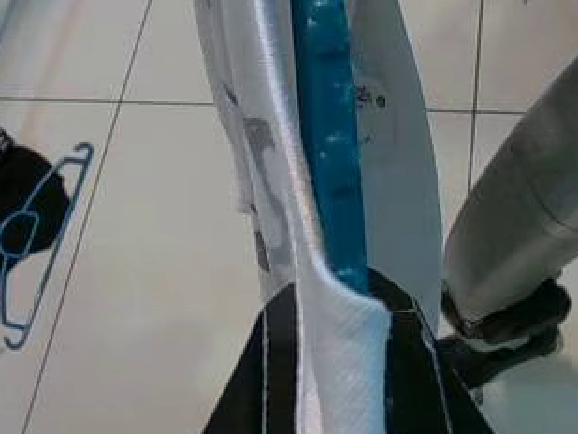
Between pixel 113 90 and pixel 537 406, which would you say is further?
pixel 113 90

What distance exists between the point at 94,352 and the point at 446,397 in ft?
3.22

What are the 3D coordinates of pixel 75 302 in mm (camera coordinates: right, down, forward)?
(-296, 117, 1041)

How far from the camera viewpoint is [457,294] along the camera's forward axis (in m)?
0.58

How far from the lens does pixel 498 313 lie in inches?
23.07

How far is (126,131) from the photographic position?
3.783 feet

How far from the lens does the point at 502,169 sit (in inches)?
18.74

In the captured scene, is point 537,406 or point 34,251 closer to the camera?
point 537,406

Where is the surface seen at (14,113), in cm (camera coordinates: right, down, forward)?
(-44.6, -16.9, 120.9)

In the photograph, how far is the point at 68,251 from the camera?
42.36 inches

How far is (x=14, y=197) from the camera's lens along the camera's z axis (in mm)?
1121

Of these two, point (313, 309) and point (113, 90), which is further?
point (113, 90)

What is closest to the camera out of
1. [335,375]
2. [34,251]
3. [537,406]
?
[335,375]

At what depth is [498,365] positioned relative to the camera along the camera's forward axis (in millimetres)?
881

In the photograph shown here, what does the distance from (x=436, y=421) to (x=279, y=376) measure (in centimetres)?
1.6

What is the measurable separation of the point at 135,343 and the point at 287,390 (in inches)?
37.72

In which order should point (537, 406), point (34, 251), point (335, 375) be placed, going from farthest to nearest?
point (34, 251)
point (537, 406)
point (335, 375)

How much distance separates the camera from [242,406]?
0.08 metres

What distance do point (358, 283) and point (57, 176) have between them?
1129mm

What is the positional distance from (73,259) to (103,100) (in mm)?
272

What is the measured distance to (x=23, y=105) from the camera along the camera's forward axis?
1.21 metres

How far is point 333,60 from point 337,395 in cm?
3.5

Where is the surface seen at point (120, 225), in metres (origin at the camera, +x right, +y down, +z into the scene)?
(-0.242, 0.011, 1.081)
